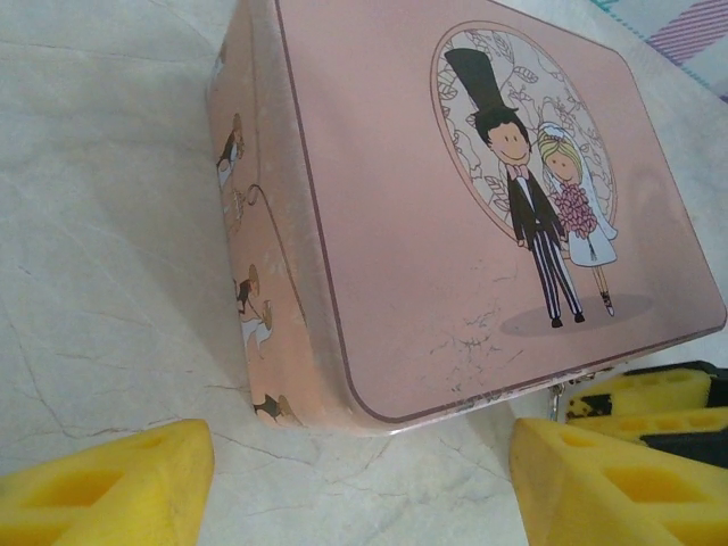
(1) Seen from the camera, which is farther off, the point at column 675, row 468 or the point at column 247, row 282?
Solution: the point at column 247, row 282
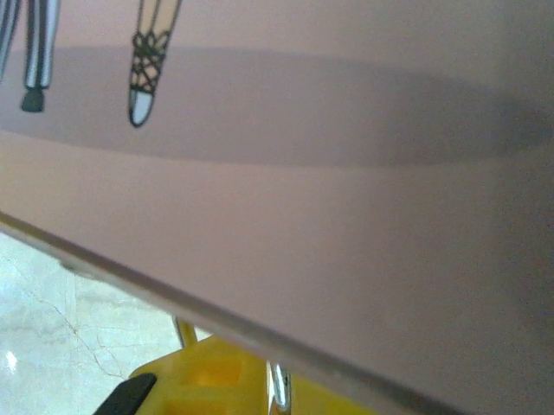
(2) Seen from the camera, which is farther off, the point at column 35, row 276 or the point at column 170, row 343?
Solution: the point at column 35, row 276
